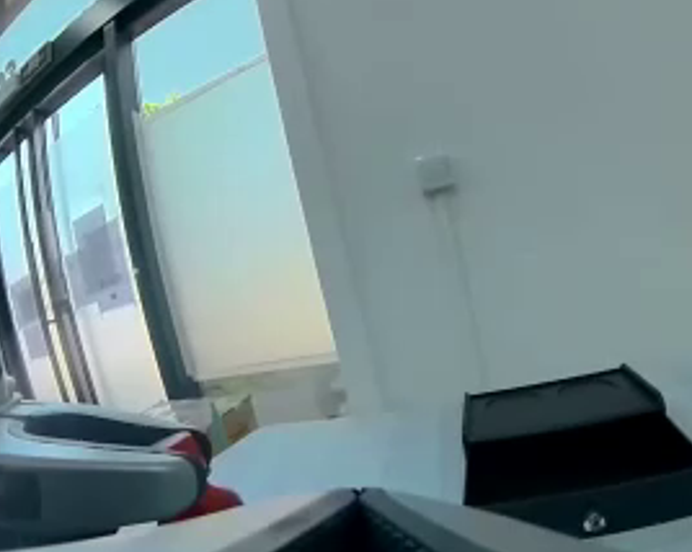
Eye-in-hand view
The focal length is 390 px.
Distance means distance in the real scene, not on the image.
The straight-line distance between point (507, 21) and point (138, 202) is 154.7 cm.
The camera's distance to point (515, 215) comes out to 87.1 cm.
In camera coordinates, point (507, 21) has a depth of 83.3 cm.
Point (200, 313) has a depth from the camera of 159.6 cm.
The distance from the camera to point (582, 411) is 40.1 cm.
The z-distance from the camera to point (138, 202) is 161.3 cm.
